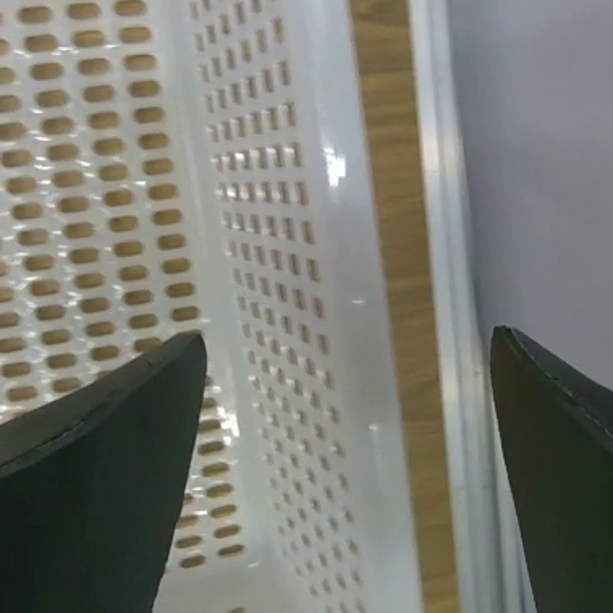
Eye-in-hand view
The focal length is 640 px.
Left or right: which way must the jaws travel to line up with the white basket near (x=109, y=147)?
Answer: Left
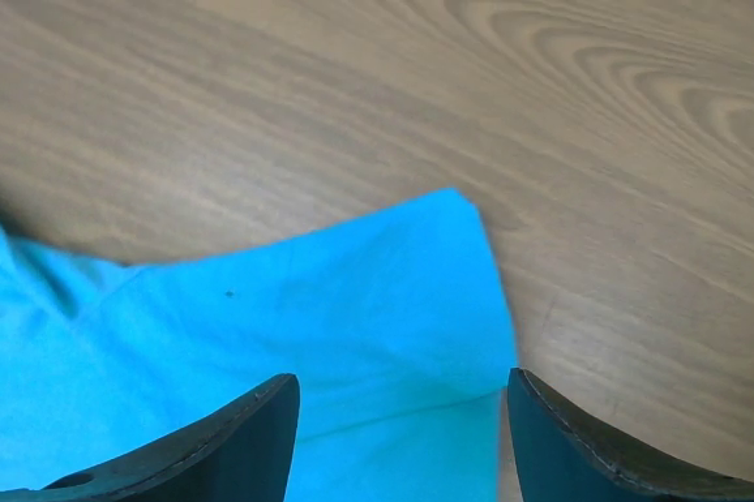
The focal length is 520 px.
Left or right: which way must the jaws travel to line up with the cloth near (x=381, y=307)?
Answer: Left
